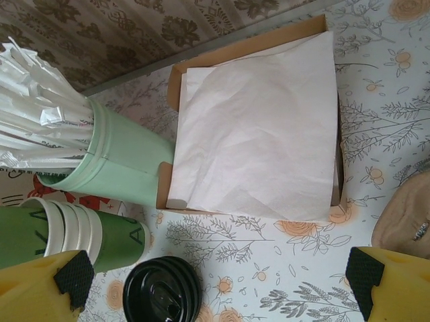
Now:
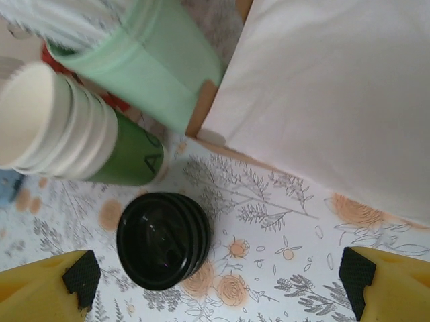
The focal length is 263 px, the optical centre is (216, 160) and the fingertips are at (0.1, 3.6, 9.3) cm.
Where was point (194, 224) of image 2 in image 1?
[182, 276]
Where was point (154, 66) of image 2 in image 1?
[118, 168]
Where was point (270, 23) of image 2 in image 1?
[195, 108]
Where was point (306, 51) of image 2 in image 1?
[223, 123]
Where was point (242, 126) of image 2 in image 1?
[194, 189]
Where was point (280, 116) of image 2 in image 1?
[217, 174]
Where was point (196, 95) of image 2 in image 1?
[156, 176]
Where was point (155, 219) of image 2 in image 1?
[152, 284]
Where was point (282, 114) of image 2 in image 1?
[218, 172]
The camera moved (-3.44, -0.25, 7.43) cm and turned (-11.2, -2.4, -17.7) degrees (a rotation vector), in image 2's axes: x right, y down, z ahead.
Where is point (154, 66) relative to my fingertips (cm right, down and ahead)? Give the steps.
Same point in image 1: (118, 168)
Lens distortion: small
With the camera's turn undone = (118, 168) rotated by (11.2, 2.4, 17.7) degrees = (138, 88)
Parallax in y = 88 − 66 = 22 px
Pixels from centre = 88 − 160 = -72 px
Depth = (focal length × move down − pixels from centre × move ahead) ÷ parallax = (263 × (-0.25) − (-72) × 7.43) ÷ 22 = (-65.75 − (-534.96)) ÷ 22 = 469.21 ÷ 22 = 21.3 cm
Right of the camera = (x − centre x) × depth ÷ focal length = (154 − 216) × 21.3 ÷ 263 = -5.0 cm
Down from the camera = (y − centre y) × depth ÷ focal length = (66 − 160) × 21.3 ÷ 263 = -7.6 cm
Offset = (right, down, depth) − fingertips = (-5.0, -7.6, 21.3) − (0.1, 3.6, 9.3) = (-5.1, -11.2, 12.0) cm
Is that point where the fingertips would close? no
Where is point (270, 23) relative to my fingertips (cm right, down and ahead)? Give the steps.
Same point in image 1: (195, 108)
Lens distortion: small
With the camera's turn undone = (195, 108) rotated by (11.2, 2.4, 17.7) degrees = (231, 50)
Parallax in x = 231 − 270 = -39 px
Pixels from centre = 231 − 216 = 15 px
Depth = (focal length × move right − pixels from centre × move ahead) ÷ parallax = (263 × (-3.44) − 15 × 7.43) ÷ (-39) = (-904.72 − 111.45) ÷ (-39) = -1016.17 ÷ (-39) = 26.1 cm
Right of the camera ≈ 5.4 cm
Down from the camera ≈ -13.8 cm
Offset = (right, down, depth) − fingertips = (5.4, -13.8, 26.1) − (0.1, 3.6, 9.3) = (5.3, -17.4, 16.8) cm
Is that point where the fingertips would close? no
